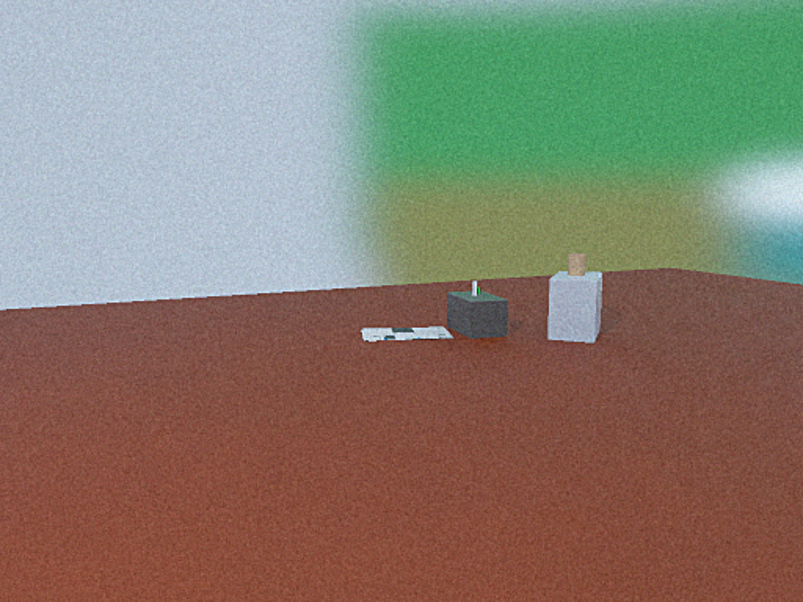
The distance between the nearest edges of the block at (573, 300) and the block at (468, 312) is 1.5 inches.
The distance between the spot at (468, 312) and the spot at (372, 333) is 3.8 inches.
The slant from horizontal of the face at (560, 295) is 90°.
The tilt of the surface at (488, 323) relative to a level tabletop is 90°.
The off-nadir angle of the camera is 81°.
